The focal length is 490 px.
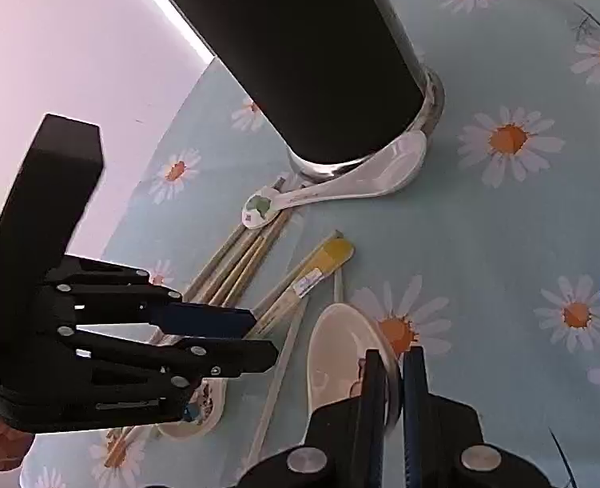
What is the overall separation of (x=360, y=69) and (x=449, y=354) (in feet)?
0.519

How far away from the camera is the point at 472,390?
0.203 m

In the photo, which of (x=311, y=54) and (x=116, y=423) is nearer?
(x=116, y=423)

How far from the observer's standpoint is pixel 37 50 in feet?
4.324

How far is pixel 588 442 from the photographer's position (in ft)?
0.533

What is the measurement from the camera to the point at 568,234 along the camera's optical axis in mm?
213

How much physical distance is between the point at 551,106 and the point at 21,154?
1.504m

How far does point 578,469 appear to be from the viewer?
0.522 ft

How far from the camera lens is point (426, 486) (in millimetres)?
73

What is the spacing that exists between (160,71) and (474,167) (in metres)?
1.694

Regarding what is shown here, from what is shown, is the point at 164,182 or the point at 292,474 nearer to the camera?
the point at 292,474

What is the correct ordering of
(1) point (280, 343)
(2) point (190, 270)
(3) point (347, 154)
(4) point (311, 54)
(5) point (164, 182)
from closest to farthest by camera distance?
(4) point (311, 54) → (1) point (280, 343) → (3) point (347, 154) → (2) point (190, 270) → (5) point (164, 182)

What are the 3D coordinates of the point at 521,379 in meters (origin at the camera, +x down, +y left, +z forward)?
(0.060, -0.095, 0.193)

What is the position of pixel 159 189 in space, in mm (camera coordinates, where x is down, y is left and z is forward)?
(-49, 131, 439)

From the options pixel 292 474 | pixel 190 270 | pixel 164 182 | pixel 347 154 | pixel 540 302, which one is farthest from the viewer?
pixel 164 182

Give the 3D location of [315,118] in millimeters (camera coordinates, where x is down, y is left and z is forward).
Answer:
(-73, -8, 282)

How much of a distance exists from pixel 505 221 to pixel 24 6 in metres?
1.601

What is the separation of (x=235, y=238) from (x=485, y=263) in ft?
0.578

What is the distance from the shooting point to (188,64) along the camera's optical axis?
1.813 m

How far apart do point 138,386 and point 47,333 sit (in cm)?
4.6

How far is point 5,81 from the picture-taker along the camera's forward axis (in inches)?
49.26

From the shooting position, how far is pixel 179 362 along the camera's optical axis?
0.206 m

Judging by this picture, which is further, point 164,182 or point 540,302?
point 164,182
